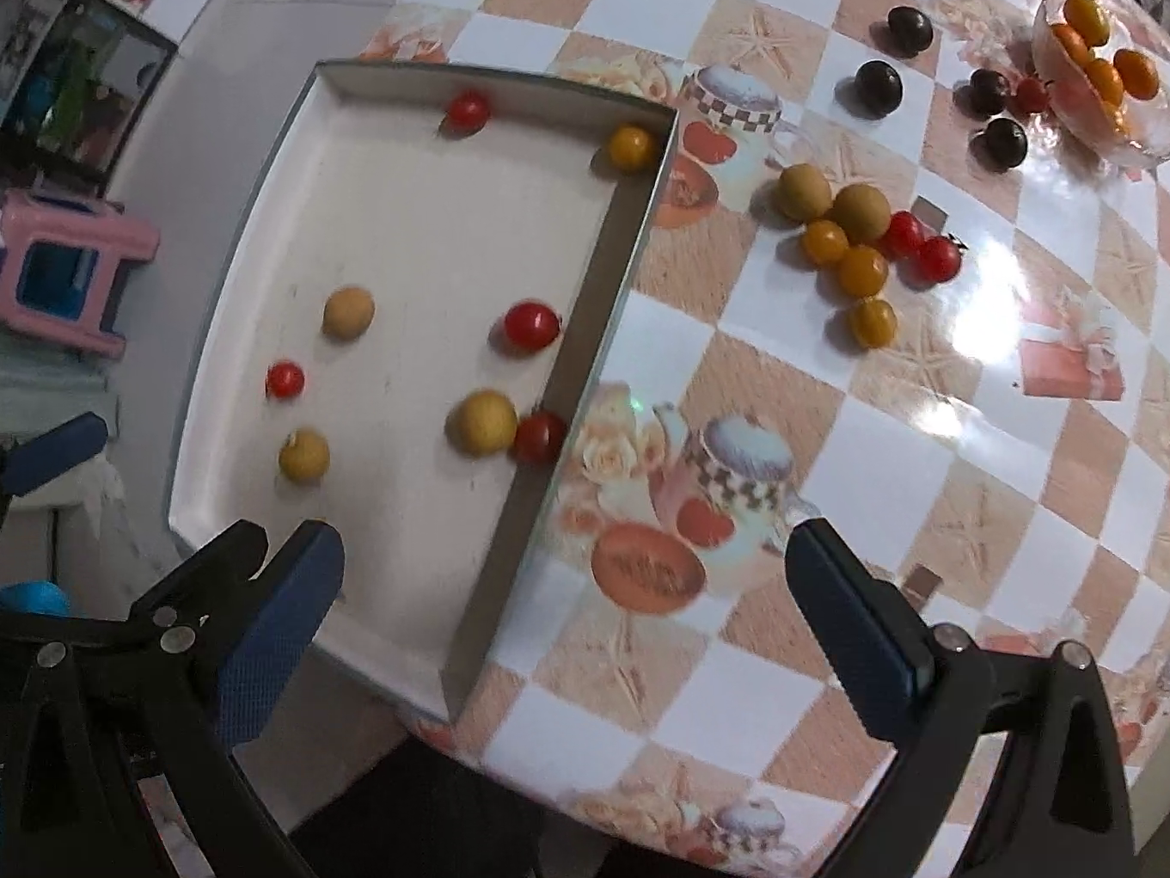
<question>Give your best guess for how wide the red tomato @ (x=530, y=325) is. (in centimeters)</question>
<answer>2.2 cm</answer>
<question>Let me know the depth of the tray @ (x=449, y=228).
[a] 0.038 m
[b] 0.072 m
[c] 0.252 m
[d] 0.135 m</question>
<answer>[c]</answer>
